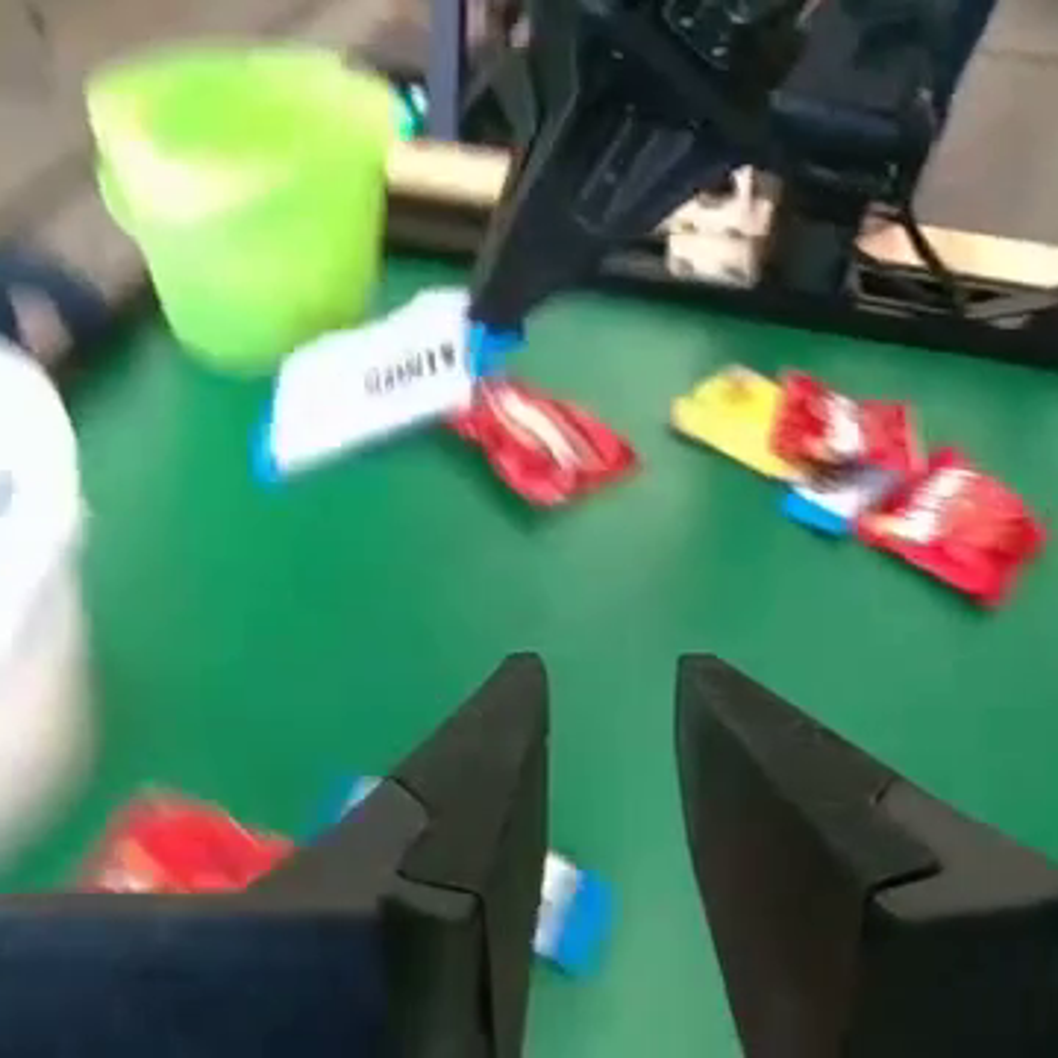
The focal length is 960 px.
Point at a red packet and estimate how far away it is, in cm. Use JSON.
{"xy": [950, 518], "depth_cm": 43.9}
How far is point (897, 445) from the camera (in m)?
0.465
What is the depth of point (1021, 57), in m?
3.787
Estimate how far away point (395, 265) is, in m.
0.598
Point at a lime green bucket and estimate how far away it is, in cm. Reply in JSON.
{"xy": [245, 133], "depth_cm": 52.4}
